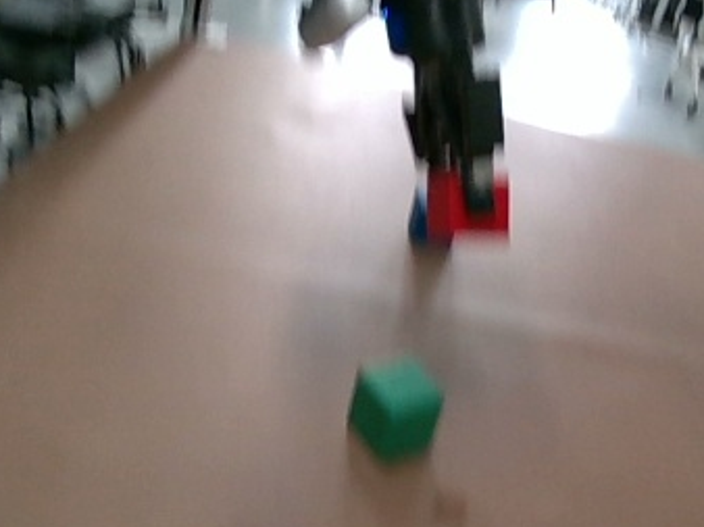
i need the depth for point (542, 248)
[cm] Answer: 99 cm
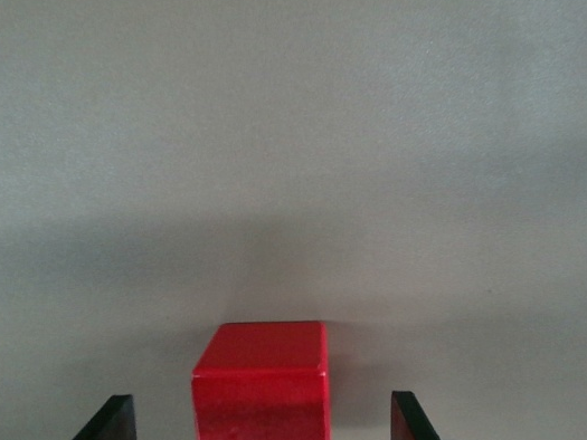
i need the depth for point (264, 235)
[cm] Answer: 19 cm
